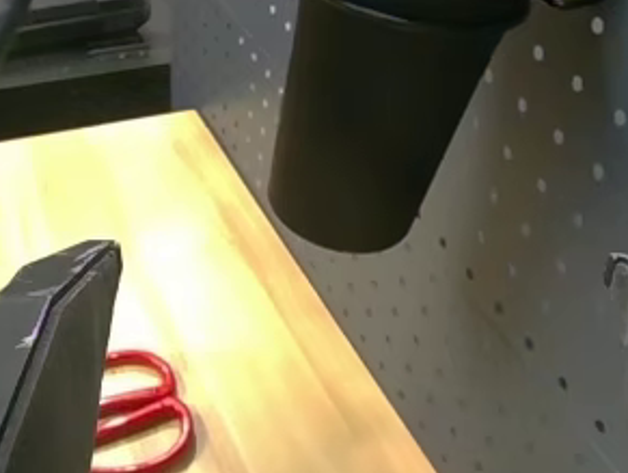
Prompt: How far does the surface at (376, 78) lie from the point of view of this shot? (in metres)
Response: 0.281 metres

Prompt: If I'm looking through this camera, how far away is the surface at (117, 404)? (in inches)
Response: 19.9 inches

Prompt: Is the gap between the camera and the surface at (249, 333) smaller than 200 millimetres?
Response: no

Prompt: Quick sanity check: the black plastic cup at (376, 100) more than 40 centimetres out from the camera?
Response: no

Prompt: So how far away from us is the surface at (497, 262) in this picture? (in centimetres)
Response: 40.3 centimetres

